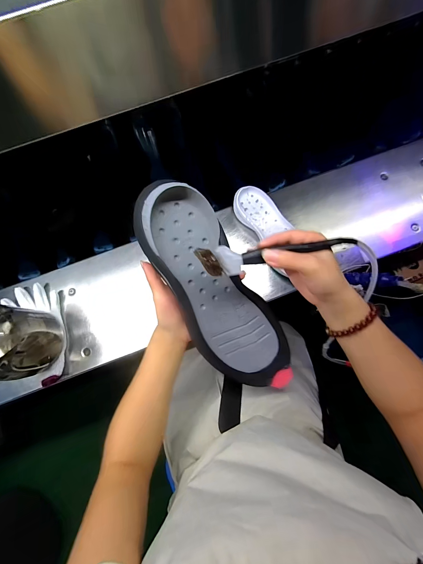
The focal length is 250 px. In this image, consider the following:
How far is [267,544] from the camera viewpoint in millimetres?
161

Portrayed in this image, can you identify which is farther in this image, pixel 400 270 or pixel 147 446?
pixel 400 270

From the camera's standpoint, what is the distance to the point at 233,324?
0.363 m

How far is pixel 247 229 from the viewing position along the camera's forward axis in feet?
1.898

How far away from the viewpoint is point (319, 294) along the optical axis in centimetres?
29.5

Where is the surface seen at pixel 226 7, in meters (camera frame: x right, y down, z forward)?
(0.026, -0.483, 0.444)

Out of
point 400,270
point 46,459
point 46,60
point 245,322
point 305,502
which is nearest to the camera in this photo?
point 305,502

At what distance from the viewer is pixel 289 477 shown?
0.214m

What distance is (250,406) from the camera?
381mm

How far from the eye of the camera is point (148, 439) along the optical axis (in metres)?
0.330

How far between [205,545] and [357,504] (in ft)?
0.381

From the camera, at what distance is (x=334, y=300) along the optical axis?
28.8 cm

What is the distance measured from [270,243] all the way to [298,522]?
238 mm

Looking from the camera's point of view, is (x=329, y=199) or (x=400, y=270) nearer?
(x=329, y=199)

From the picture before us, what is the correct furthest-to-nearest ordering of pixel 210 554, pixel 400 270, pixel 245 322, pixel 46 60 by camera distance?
pixel 400 270 > pixel 46 60 > pixel 245 322 > pixel 210 554

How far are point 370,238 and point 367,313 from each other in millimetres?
370

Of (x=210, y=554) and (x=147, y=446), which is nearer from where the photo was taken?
(x=210, y=554)

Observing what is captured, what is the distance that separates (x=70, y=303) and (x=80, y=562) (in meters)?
0.438

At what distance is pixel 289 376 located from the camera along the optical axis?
0.369 m

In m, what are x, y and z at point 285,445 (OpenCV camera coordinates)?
(0.077, 0.169, 0.260)

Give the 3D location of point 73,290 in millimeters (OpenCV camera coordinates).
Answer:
(-305, 20, 558)

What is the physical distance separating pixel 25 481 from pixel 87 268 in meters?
1.099

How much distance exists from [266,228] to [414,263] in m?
0.447
